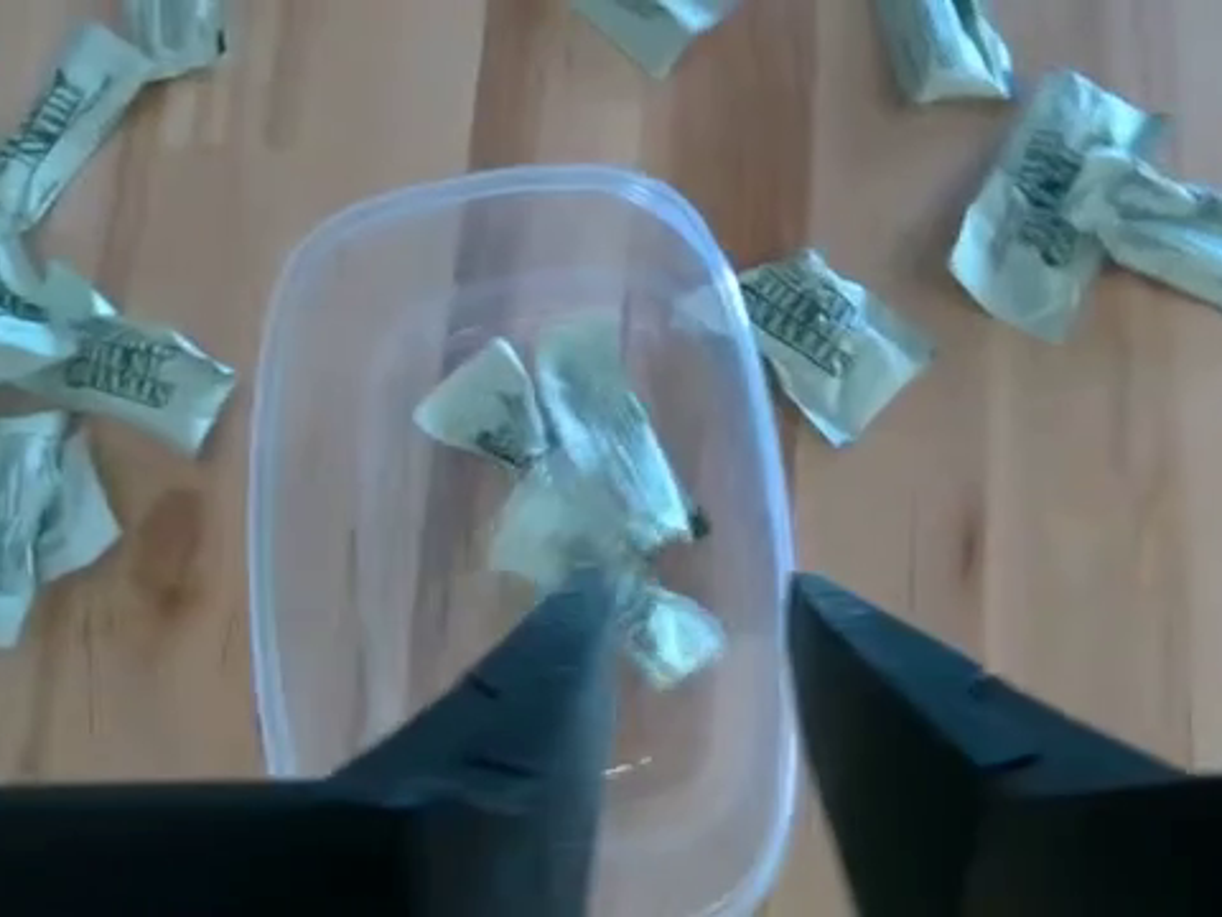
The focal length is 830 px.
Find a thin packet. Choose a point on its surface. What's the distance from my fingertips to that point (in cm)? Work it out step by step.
Where the fingertips would meet: at (708, 602), depth ≈ 10.9 cm
Thin packet: at (846, 352), depth ≈ 19.3 cm
Forward = object depth − fingertip depth = 19.3 − 10.9 = 8.4 cm
Right of the fingertips ≈ 4.0 cm
Down from the fingertips ≈ -4.4 cm
Straight-line distance = √(forward² + right² + down²) = √(8.4² + 4.0² + (-4.4)²) = 10.3 cm
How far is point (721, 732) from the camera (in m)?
0.186
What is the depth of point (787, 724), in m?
0.185
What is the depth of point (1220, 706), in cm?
17.7
